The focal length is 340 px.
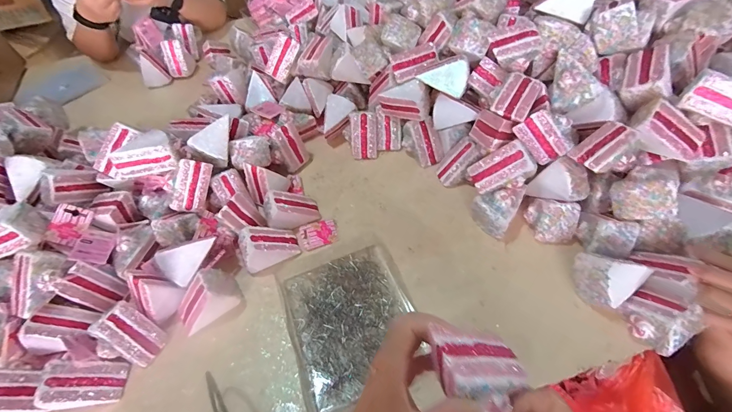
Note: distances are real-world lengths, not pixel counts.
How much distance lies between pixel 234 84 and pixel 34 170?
15.35 inches

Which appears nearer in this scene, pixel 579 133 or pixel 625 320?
pixel 625 320

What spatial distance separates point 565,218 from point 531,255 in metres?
0.077

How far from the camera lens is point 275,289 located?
54.6 centimetres

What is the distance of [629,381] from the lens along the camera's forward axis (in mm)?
548

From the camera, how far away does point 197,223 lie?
1.949ft

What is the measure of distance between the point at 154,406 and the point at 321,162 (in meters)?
0.486

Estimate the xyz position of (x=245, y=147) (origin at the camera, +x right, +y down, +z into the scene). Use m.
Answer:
(-0.224, -0.110, 0.631)

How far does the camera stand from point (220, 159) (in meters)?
0.605

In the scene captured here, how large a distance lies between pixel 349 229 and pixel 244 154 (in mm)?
244

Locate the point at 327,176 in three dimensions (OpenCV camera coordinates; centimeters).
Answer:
(-7.8, -5.9, 68.5)

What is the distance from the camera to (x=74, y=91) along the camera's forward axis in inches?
38.79

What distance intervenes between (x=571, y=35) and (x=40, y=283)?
0.909m

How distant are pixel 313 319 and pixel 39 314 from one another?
0.405m

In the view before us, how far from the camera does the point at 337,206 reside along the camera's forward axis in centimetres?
63.5

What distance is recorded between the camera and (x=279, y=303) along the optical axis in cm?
53.3

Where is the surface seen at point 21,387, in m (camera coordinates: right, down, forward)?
(-0.485, 0.255, 0.476)

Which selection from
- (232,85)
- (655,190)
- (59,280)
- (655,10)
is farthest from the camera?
(232,85)

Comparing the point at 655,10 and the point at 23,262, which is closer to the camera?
the point at 23,262

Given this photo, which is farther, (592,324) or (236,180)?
(236,180)

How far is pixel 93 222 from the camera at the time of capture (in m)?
0.563

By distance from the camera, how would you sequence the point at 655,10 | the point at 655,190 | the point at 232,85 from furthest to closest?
the point at 232,85, the point at 655,10, the point at 655,190

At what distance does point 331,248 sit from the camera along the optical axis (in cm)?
58.1
